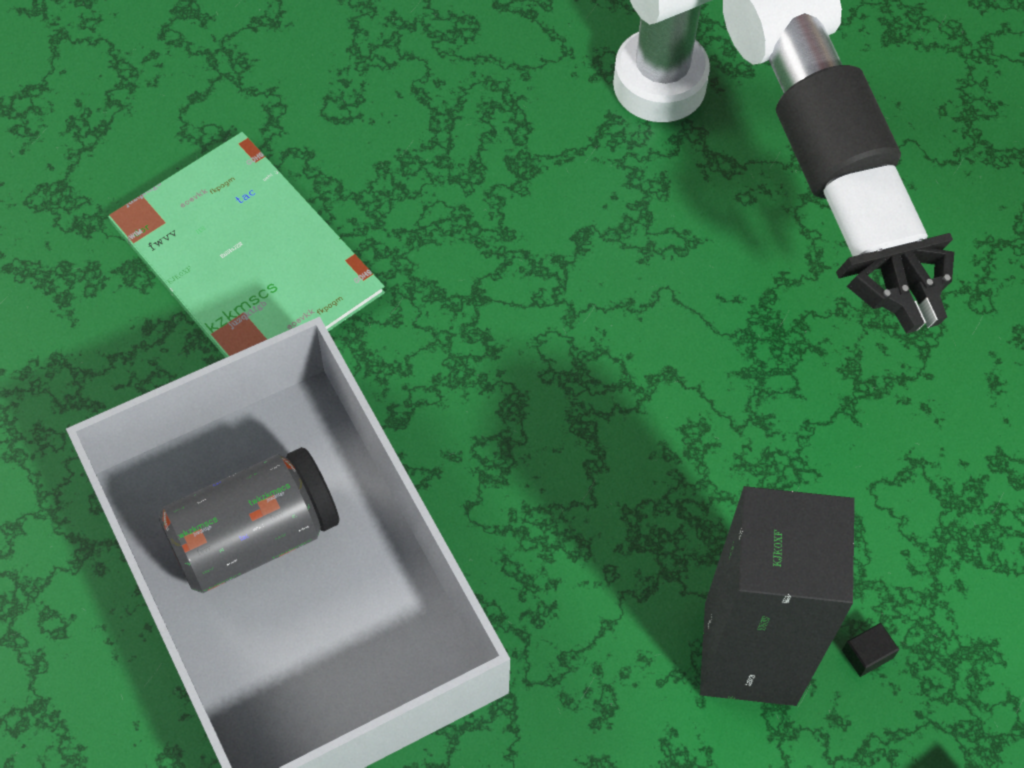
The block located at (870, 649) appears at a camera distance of 120 cm.
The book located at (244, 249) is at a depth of 136 cm.
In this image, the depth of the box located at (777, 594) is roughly 102 cm.
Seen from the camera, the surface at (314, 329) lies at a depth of 126 cm.
